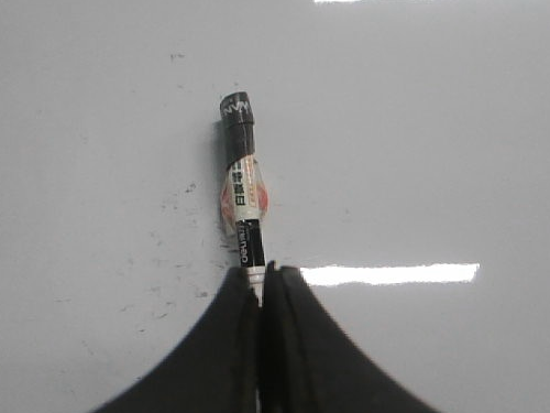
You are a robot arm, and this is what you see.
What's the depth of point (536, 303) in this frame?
34.1 cm
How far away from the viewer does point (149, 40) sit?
36.5 cm
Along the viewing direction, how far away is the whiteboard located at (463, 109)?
36.3 cm
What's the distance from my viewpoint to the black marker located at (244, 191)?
32.3 cm
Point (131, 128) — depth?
35.4 cm
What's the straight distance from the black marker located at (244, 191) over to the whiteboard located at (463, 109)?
16.0 cm
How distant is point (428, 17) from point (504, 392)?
24.7 cm
